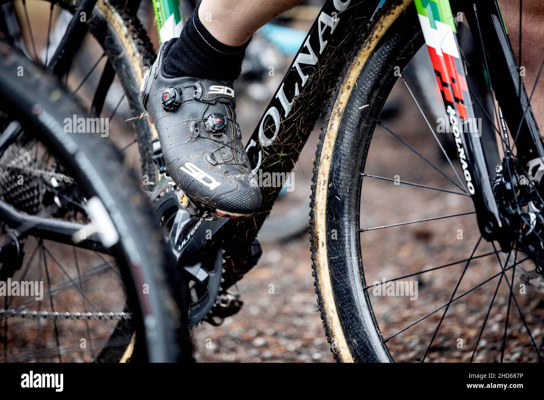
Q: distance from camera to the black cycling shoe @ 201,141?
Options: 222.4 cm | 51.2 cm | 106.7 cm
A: 106.7 cm
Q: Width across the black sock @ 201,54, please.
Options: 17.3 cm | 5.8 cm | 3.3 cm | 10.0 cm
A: 10.0 cm
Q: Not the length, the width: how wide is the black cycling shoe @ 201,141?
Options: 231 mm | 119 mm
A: 119 mm
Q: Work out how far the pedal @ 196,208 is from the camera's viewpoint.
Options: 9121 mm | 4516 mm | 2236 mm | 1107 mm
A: 1107 mm
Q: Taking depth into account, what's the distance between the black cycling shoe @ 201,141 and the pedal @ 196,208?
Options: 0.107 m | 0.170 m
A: 0.107 m
